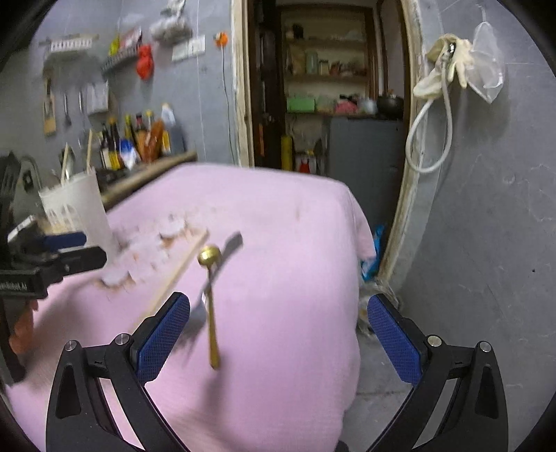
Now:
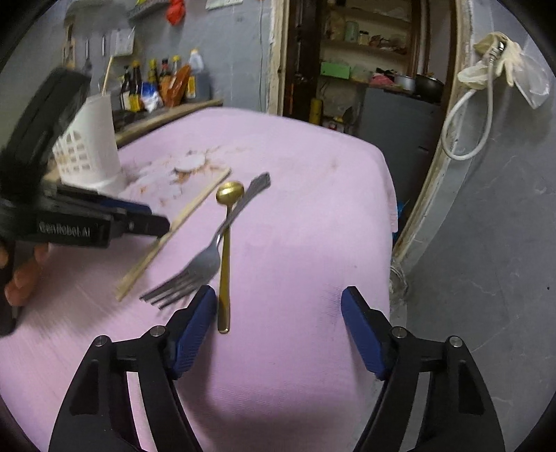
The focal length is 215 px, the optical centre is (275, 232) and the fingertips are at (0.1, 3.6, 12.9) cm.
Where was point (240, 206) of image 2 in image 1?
[219, 267]
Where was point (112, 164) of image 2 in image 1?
[104, 232]
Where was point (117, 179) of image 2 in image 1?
[111, 244]
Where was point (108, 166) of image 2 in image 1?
[101, 234]
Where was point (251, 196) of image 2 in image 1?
[228, 256]
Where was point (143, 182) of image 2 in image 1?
[134, 248]
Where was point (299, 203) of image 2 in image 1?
[268, 258]
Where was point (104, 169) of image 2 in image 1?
[98, 237]
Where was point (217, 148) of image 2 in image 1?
[194, 211]
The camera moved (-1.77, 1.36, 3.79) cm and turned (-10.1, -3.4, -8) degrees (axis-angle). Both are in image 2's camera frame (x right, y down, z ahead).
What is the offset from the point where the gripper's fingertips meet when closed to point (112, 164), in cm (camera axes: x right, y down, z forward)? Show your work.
Same point in image 1: (104, 232)
Lens distortion: too large to triangulate
Depth: about 19.9 cm
Right of the camera: about -20.3 cm
Down from the camera: about -8.4 cm
Offset = (right, down, depth) - fingertips = (-20.3, -8.4, 19.9) - (0.1, 3.6, 12.9) = (-20.4, -12.0, 7.0) cm
Between the fingers? no
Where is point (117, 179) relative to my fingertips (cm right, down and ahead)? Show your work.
Same point in image 1: (111, 244)
Lens distortion: too large to triangulate
Depth: about 21.3 cm
Right of the camera: about -20.2 cm
Down from the camera: about -6.8 cm
Offset = (right, down, depth) - fingertips = (-20.2, -6.8, 21.3) - (0.1, 3.6, 12.9) = (-20.3, -10.4, 8.4) cm
Between the fingers? no
